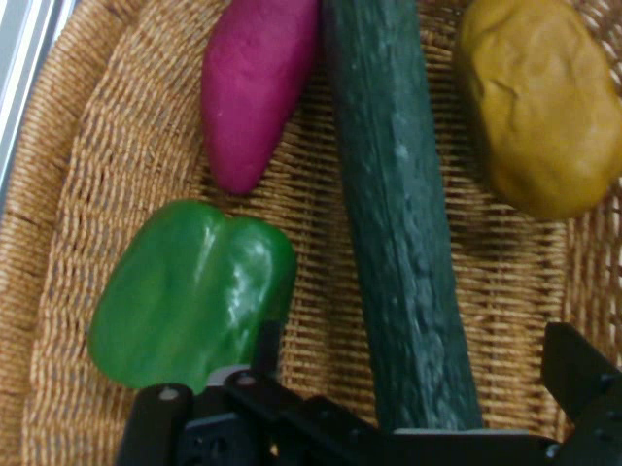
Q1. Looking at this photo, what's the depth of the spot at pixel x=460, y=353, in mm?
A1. 207 mm.

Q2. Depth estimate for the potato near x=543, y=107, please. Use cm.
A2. It's roughly 21 cm from the lens.

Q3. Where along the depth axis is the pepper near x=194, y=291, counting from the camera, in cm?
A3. It's about 24 cm away.

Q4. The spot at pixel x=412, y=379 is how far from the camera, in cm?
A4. Depth: 20 cm.

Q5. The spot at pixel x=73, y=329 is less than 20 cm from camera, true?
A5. No.

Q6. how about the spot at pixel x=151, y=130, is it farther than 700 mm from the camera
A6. No.

